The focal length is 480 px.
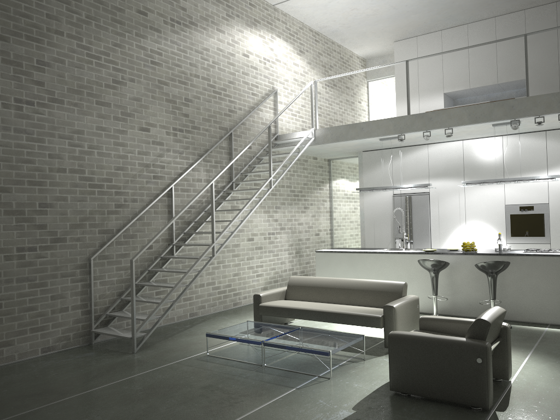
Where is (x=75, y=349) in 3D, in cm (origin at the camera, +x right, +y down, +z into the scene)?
(-258, 175, 611)

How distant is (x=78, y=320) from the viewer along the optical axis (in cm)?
623

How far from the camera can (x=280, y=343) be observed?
5050 mm

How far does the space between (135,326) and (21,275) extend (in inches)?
56.7

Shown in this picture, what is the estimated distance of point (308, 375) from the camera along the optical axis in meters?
4.81

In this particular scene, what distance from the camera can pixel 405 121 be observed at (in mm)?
8350

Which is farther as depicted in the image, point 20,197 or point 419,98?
point 419,98

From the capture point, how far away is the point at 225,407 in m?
4.06

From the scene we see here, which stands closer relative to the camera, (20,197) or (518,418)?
(518,418)

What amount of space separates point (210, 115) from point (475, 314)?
5.34 metres

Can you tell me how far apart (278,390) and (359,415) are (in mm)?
899

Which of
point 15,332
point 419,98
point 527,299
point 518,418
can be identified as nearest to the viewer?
point 518,418

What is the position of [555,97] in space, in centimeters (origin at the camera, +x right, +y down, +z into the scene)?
(400, -163, 704)

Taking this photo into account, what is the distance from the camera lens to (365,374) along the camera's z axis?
189 inches

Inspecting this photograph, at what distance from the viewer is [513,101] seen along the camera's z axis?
736cm

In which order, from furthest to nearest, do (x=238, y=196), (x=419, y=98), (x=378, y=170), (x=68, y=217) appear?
1. (x=419, y=98)
2. (x=378, y=170)
3. (x=238, y=196)
4. (x=68, y=217)

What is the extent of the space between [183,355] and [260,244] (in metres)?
3.93

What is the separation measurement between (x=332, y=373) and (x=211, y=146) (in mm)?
4762

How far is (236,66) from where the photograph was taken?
29.5 feet

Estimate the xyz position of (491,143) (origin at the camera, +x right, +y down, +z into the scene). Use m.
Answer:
(3.90, -1.23, 8.95)

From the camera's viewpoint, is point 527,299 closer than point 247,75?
Yes

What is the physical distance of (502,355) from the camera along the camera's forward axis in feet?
14.6

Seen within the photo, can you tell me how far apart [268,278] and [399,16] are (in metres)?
6.44
